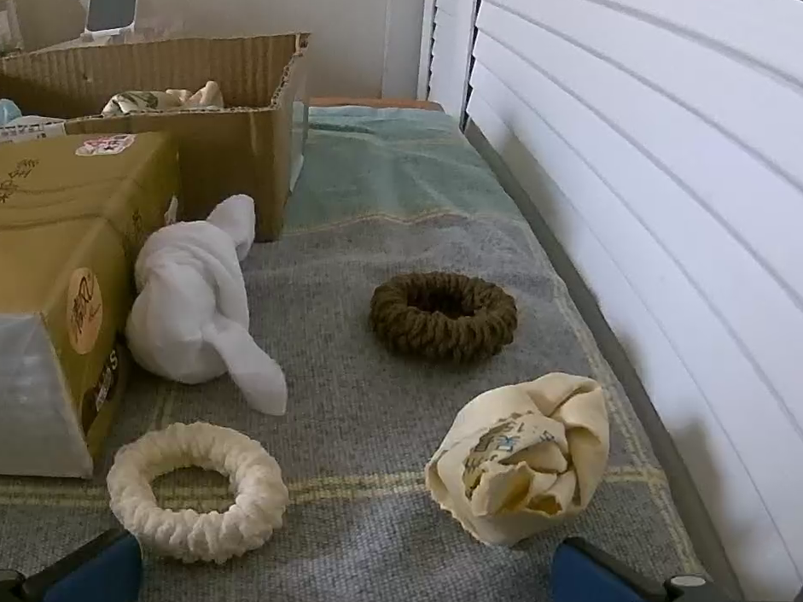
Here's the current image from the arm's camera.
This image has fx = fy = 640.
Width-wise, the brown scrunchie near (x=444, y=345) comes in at 0.048 metres.
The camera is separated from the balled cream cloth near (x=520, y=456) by 0.142 metres.
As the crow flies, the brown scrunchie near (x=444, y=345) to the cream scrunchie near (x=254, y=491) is 0.076 metres.
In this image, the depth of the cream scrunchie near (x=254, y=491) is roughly 0.156 metres.
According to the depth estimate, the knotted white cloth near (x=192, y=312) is 0.185 metres from the camera.
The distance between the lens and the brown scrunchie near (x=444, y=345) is 0.194 metres.
